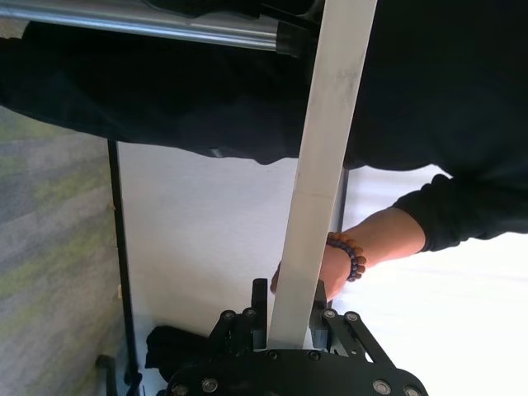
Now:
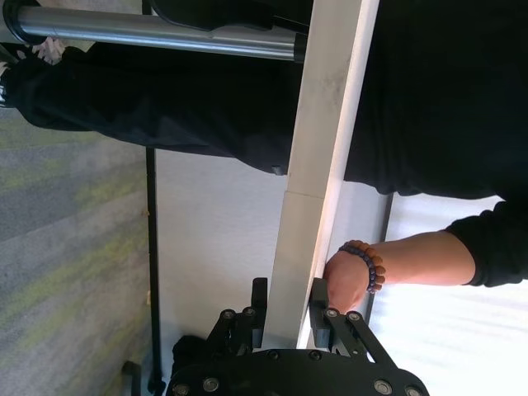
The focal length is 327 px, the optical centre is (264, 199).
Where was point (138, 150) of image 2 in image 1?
[99, 145]
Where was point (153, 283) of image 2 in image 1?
[123, 277]
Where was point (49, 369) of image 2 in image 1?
[18, 365]
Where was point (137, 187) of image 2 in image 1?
[101, 182]
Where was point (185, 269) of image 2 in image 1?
[154, 261]
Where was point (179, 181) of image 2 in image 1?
[143, 175]
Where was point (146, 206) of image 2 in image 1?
[111, 201]
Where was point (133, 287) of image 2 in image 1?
[102, 281]
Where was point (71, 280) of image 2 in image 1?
[36, 277]
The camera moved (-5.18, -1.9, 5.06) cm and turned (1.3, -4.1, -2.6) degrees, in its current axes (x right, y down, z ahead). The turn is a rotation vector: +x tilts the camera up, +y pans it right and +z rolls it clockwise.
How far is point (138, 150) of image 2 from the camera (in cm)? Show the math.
Same point in image 1: (99, 145)
Lens distortion: small
Corrected for the turn = (99, 145) rotated by (-1.3, 4.1, 2.6) degrees = (130, 148)
Shift in x = 130 − 138 = -8 px, too small to triangulate
Depth by eye ≈ 129.0 cm
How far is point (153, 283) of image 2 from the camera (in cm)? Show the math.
Same point in image 1: (123, 277)
Lens distortion: small
Corrected for the turn = (123, 277) rotated by (-1.3, 4.1, 2.6) degrees = (146, 277)
Shift in x = 146 − 153 = -7 px, too small to triangulate
Depth by eye ≈ 153.5 cm
